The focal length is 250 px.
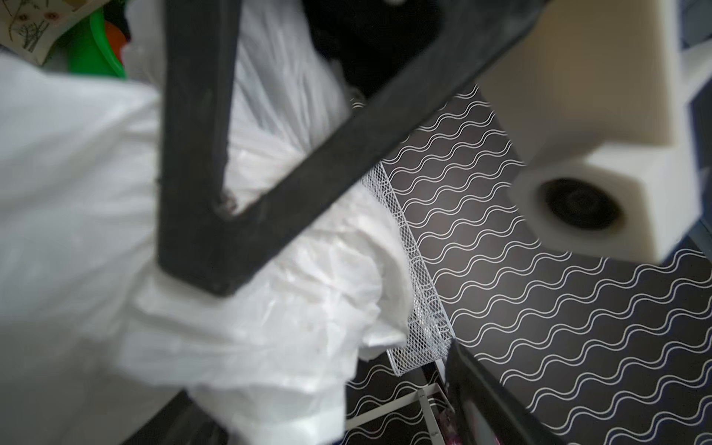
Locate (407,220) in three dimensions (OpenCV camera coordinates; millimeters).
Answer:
(148, 9, 576)

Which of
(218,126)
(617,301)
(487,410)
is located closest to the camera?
(218,126)

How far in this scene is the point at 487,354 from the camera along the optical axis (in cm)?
48.2

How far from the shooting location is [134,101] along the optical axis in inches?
2.17

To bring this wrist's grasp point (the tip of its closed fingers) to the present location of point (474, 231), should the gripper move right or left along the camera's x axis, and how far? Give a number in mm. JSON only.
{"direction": "right", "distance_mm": 292}

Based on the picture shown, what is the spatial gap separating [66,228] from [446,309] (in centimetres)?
56.5

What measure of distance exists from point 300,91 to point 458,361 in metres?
0.09

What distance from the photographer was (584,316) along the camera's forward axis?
48.0 centimetres

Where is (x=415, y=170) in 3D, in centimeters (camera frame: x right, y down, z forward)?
(17.5, -10.4, 60.5)

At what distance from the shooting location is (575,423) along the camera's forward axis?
437mm

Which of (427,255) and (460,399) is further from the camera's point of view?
(427,255)

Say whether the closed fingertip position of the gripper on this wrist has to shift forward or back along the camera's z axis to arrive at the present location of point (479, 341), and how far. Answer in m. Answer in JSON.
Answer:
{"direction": "forward", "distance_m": 0.395}

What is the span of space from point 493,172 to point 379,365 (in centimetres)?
47.7

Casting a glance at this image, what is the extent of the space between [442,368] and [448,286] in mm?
146

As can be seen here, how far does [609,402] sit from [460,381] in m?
0.62

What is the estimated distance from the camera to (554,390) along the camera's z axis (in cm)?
45.3

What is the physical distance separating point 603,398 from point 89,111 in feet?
2.39

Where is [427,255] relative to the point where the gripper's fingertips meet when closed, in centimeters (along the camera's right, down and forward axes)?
(18.8, 3.1, 45.5)

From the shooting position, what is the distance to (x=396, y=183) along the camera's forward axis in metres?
0.60

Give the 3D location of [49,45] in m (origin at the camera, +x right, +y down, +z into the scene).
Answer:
(-0.391, -0.214, 0.331)

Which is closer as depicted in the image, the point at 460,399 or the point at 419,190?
the point at 460,399

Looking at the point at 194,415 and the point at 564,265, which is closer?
the point at 194,415

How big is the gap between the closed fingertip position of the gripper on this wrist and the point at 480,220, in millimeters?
554

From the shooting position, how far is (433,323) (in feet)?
1.52

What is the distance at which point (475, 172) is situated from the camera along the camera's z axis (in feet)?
1.92

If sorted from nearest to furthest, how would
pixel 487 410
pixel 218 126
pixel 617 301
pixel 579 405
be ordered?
1. pixel 218 126
2. pixel 487 410
3. pixel 579 405
4. pixel 617 301

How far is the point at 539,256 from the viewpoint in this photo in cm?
51.8
